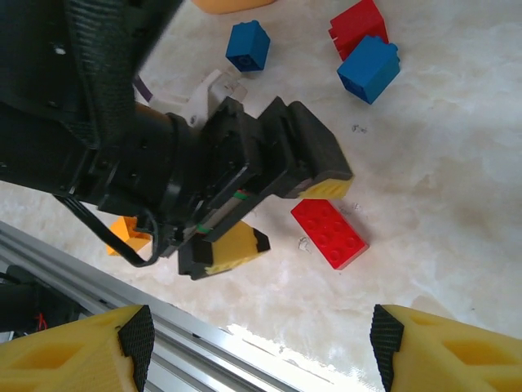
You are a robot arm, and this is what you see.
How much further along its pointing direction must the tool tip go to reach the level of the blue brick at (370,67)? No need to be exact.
0.21 m.
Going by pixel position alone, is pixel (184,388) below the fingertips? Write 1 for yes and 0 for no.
1.
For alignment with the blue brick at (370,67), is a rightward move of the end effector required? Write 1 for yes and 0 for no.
1
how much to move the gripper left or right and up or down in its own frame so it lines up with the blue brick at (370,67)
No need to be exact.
Right by 0.09 m; up by 0.06 m.
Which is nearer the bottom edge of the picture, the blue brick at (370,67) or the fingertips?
The fingertips.
